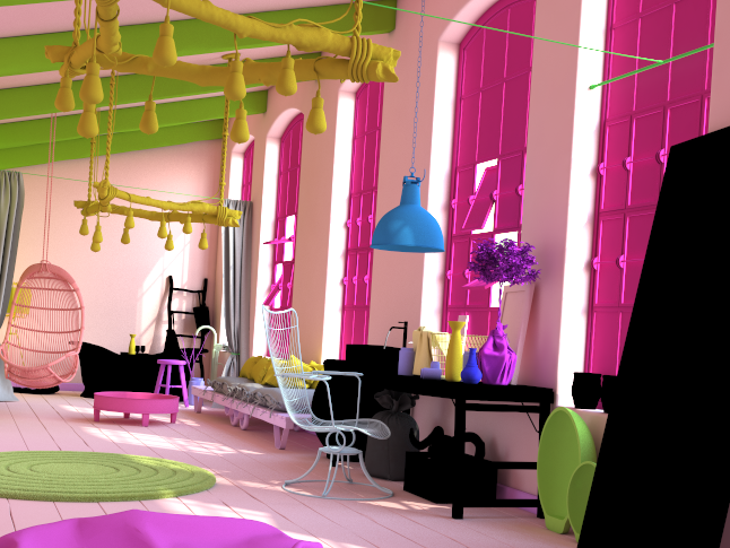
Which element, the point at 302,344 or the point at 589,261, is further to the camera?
the point at 302,344

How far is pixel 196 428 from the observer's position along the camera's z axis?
10.1 meters

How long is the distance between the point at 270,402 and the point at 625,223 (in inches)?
169

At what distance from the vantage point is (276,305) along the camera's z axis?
12904 millimetres

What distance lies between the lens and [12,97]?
32.4 feet

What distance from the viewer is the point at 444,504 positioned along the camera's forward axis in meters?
6.50

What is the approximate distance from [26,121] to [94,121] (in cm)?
763

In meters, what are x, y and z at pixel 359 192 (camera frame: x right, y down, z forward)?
(-0.06, -0.83, 10.31)

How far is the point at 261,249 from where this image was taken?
506 inches

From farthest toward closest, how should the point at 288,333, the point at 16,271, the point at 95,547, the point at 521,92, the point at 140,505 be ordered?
1. the point at 16,271
2. the point at 288,333
3. the point at 521,92
4. the point at 140,505
5. the point at 95,547

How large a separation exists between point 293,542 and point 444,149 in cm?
559

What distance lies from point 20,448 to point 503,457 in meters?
3.81

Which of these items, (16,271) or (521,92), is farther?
(16,271)

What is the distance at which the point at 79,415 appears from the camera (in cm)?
1071

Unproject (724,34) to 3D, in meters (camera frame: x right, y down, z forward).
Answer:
(1.82, -1.21, 5.23)

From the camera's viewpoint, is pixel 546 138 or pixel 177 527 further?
pixel 546 138

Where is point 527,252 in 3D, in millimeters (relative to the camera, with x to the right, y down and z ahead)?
(1020, -132, 6379)

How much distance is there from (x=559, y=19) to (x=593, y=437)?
272cm

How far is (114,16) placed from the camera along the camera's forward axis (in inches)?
171

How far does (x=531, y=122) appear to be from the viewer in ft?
22.6

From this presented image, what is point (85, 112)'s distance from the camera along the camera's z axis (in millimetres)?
4801

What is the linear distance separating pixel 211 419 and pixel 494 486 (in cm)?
522

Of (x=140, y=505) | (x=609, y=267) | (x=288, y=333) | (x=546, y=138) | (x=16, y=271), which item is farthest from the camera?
(x=16, y=271)
